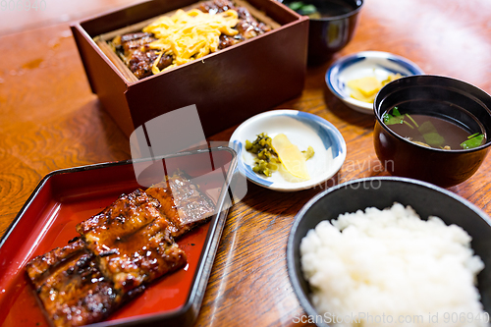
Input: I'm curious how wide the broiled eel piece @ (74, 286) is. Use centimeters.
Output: 6.1 cm.
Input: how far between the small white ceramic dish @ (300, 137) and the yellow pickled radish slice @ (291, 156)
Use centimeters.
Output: 3.6 cm.
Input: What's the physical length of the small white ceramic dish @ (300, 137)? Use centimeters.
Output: 10.0 cm.
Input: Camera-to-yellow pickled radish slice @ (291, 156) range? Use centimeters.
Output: 40.0 cm.
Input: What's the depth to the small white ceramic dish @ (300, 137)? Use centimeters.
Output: 43.0 cm.
